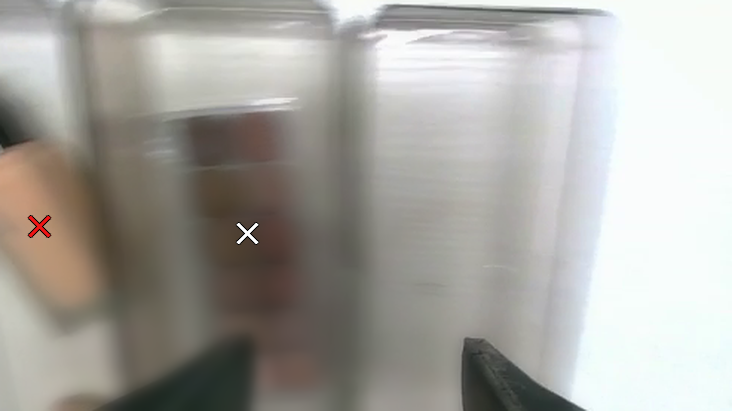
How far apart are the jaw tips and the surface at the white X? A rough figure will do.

I'd put it at 12 cm.

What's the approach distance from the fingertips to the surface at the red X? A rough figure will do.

The surface at the red X is 6 cm ahead.

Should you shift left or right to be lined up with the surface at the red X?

Left, no doubt.

